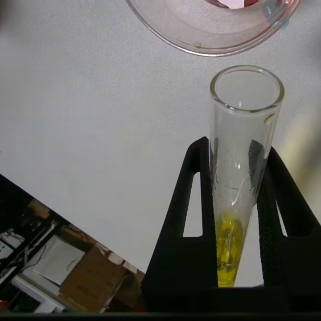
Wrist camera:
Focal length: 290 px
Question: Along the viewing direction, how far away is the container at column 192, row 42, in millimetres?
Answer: 136 millimetres

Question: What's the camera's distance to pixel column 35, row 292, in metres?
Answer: 2.414 metres

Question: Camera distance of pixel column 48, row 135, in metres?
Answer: 0.333 metres

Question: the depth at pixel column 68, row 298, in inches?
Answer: 86.5 inches

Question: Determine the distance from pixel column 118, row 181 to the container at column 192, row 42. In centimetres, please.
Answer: 21.0 centimetres

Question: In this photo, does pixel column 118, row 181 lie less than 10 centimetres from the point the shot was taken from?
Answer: No

